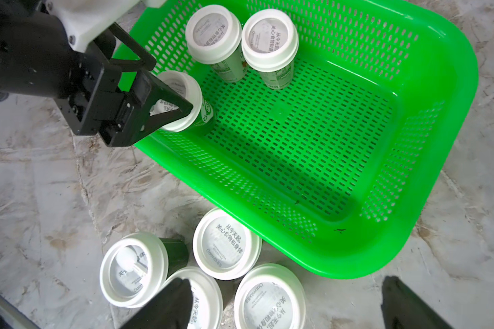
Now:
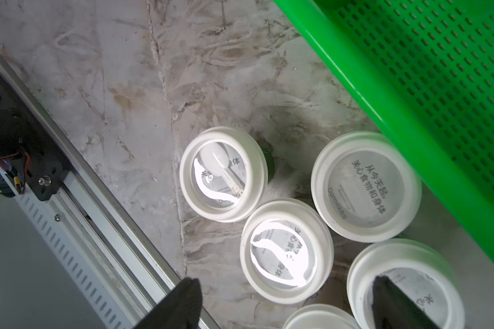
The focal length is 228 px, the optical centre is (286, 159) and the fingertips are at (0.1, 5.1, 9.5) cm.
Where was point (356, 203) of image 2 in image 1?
[225, 252]
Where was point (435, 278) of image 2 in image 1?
[278, 283]
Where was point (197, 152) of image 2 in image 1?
[113, 258]
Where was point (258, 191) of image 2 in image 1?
[160, 269]
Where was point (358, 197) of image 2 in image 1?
[226, 248]
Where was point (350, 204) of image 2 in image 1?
[221, 255]
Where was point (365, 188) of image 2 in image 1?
[228, 241]
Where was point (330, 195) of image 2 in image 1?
[209, 254]
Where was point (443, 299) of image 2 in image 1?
[288, 296]
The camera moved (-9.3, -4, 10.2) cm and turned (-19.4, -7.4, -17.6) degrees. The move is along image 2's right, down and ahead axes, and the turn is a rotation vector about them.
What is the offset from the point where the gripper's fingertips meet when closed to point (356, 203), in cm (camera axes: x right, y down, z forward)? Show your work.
In image 1: (225, 252)
Lens distortion: small
Without the rotation = (225, 252) rotated by (19.4, 7.4, 17.6) degrees = (247, 154)
Disparity in x = 247 − 356 = -109 px
Pixels from centre = 247 − 286 = -39 px
Depth = (focal length × move right − pixels from centre × move ahead) / disparity = (228 × (-9.3) − (-39) × 10.2) / (-109) = (-2120.4 − (-397.8)) / (-109) = -1722.6 / (-109) = 15.8 cm
Right of the camera ≈ 4.9 cm
Down from the camera ≈ 2.9 cm
From the fingertips = (right, down, depth) − fingertips = (4.9, 2.9, 15.8) − (0.1, 5.1, 9.5) = (4.8, -2.2, 6.3) cm
Between the fingers? no
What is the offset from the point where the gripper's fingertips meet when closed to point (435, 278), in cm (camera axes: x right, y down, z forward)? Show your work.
In image 1: (278, 283)
Lens distortion: small
Without the rotation = (278, 283) rotated by (19.4, 7.4, 17.6) degrees = (285, 194)
Disparity in x = 285 − 435 = -150 px
Pixels from centre = 285 − 286 = -1 px
Depth = (focal length × move right − pixels from centre × move ahead) / disparity = (228 × (-9.3) − (-1) × 10.2) / (-150) = (-2120.4 − (-10.2)) / (-150) = -2110.2 / (-150) = 14.1 cm
Right of the camera ≈ 9.2 cm
Down from the camera ≈ 6.9 cm
From the fingertips = (right, down, depth) − fingertips = (9.2, 6.9, 14.1) − (0.1, 5.1, 9.5) = (9.1, 1.8, 4.6) cm
Between the fingers? no
